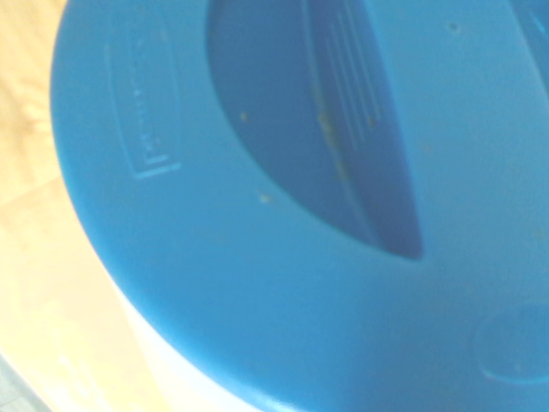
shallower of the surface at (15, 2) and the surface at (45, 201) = The surface at (15, 2)
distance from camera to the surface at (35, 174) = 37 cm
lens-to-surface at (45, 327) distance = 42 cm
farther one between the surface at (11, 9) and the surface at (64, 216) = The surface at (64, 216)
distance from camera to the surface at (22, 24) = 33 cm
